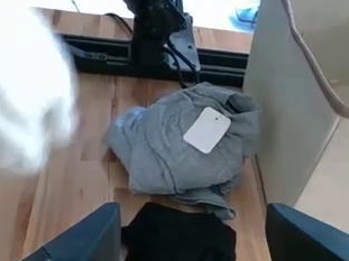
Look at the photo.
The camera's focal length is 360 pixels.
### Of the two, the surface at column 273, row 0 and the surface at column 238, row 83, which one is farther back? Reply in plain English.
The surface at column 238, row 83 is further.

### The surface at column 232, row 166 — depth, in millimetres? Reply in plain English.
Looks like 410 millimeters.

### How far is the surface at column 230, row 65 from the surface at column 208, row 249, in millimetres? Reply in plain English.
approx 384 millimeters

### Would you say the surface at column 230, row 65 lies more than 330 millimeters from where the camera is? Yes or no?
yes

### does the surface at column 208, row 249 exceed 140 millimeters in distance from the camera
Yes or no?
yes

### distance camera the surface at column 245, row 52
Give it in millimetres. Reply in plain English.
Close to 687 millimeters.

